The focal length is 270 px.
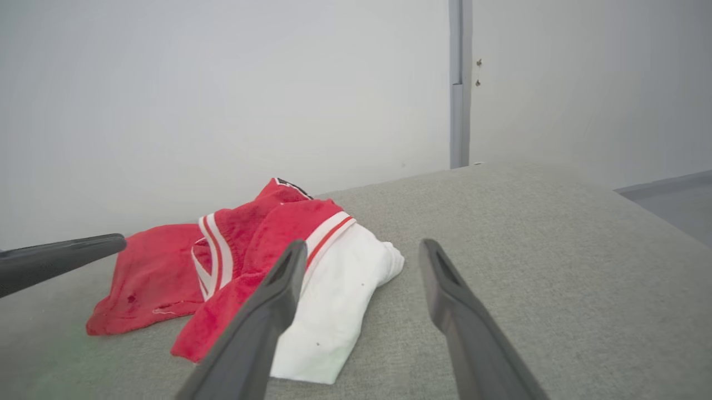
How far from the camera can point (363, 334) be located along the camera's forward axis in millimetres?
201

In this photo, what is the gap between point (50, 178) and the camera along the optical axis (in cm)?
52.0

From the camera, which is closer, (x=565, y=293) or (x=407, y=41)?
(x=565, y=293)

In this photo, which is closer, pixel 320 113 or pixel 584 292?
pixel 584 292

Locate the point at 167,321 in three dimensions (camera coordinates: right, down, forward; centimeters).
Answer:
(-16.4, 10.8, 23.7)

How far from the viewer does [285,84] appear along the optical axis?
1.614 feet

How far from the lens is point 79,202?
0.550m

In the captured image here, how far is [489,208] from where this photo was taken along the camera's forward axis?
30.4 centimetres

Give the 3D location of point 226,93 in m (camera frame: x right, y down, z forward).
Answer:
(-0.228, -0.190, 0.486)

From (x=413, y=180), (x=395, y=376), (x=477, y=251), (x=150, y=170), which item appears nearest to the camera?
(x=395, y=376)

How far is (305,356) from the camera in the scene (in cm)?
17.7

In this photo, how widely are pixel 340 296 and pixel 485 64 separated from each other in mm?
564

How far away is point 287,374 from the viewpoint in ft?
0.569

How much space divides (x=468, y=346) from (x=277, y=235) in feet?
0.567

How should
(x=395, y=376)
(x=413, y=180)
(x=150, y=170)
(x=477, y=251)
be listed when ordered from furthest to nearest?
(x=150, y=170), (x=413, y=180), (x=477, y=251), (x=395, y=376)

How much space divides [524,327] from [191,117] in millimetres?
575

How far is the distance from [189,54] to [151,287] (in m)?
0.384

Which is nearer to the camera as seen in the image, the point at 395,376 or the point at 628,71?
the point at 395,376

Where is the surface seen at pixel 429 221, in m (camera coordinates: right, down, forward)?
(0.083, 0.025, 0.300)

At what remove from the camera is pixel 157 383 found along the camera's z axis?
19.3 cm

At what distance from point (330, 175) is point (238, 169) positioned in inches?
7.42

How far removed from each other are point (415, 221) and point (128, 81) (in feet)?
1.725

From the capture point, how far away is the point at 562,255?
232mm
